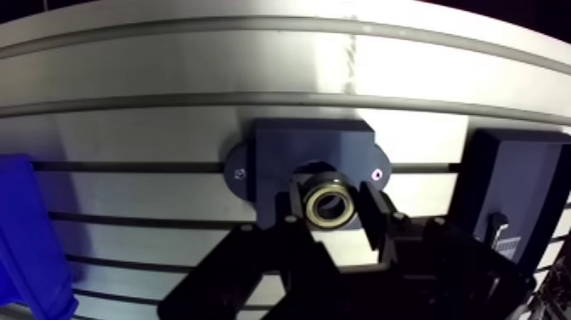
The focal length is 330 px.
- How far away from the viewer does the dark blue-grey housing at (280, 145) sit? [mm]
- 199 mm
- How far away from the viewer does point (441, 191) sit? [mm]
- 245 mm
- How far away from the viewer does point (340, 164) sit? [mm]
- 205 mm
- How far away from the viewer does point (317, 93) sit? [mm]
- 210 mm
